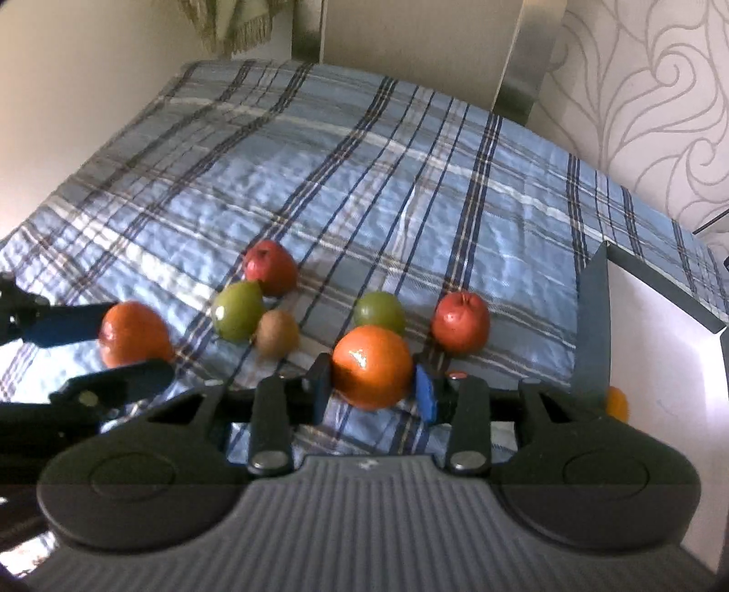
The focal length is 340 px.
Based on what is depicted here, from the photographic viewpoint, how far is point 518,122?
411mm

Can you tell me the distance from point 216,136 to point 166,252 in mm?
157

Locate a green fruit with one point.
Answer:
(379,312)

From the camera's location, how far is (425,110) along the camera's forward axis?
33.4 cm

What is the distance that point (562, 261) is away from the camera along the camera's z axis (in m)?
0.24

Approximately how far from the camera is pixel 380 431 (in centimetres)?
15.1

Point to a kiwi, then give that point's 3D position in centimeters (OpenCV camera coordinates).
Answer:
[277, 334], at (-4.5, 2.6, 15.8)

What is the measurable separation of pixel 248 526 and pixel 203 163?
296 mm

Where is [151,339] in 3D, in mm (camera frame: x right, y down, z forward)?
(-98, 27, 128)

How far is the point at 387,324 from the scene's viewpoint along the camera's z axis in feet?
0.55

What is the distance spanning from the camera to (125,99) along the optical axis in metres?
0.34

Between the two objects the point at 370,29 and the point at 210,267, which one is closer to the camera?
the point at 210,267

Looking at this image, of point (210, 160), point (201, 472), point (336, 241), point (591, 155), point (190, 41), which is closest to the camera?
point (201, 472)

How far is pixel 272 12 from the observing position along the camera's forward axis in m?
0.38

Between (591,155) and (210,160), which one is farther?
(591,155)

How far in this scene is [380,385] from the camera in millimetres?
122

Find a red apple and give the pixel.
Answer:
(460, 324)

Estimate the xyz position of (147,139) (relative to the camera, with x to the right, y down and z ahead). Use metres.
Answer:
(-0.243, -0.154, 0.289)

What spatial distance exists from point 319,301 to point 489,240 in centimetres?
13.6

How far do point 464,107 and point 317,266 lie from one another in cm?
26.6
